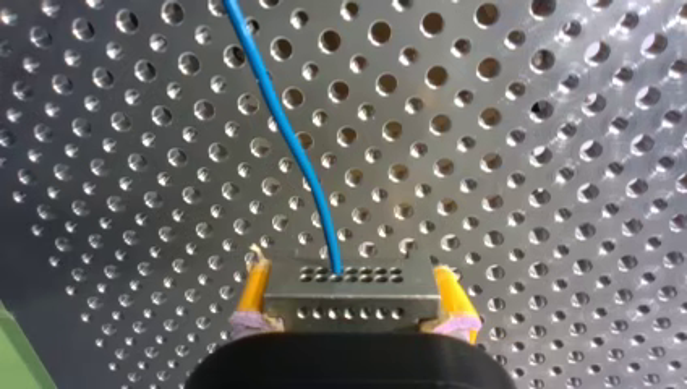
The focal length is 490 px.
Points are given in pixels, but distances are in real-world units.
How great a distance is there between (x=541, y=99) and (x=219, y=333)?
0.208 meters

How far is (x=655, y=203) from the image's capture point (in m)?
0.216

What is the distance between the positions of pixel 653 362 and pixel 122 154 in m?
0.289

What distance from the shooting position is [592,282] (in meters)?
0.238

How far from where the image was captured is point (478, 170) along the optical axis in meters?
0.214

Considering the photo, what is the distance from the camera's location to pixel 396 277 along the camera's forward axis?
0.130m

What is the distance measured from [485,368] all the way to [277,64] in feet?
0.500

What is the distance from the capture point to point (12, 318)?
0.958ft

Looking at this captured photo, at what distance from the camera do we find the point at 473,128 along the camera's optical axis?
20.5 centimetres

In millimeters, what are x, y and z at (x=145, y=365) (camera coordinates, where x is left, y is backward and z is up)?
(124, -303, -97)

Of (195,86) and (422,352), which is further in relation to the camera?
(195,86)

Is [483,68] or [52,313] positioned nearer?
[483,68]

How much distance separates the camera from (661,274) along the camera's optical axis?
0.759 ft

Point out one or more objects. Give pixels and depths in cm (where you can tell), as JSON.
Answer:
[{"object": "blue cable", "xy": [292, 138]}, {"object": "grey connector", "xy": [349, 297], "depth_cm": 12.2}]

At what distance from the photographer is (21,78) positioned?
0.705 ft

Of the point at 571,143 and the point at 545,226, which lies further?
the point at 545,226

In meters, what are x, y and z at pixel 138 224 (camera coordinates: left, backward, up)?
(0.105, -0.248, -0.008)

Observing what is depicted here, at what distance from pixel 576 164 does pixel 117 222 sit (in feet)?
0.720
